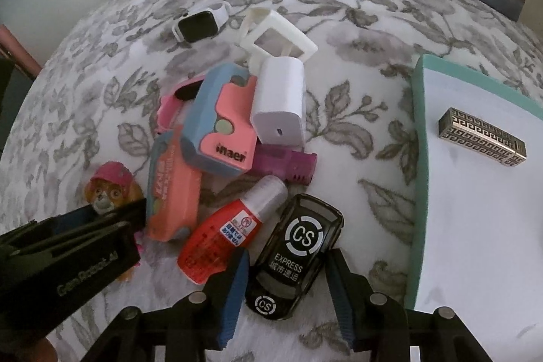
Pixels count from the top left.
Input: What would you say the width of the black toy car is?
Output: Approximately 29 millimeters.
